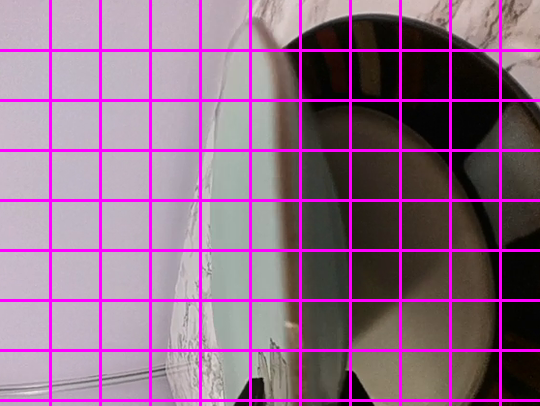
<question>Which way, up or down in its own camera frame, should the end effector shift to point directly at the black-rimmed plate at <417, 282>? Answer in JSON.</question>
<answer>{"value": "up"}</answer>
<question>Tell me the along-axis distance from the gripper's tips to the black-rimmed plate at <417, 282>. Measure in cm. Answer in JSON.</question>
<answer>{"value_cm": 2.7}</answer>
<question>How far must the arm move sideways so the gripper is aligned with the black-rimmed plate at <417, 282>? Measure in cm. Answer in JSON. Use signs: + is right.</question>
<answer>{"right_cm": 4.2}</answer>
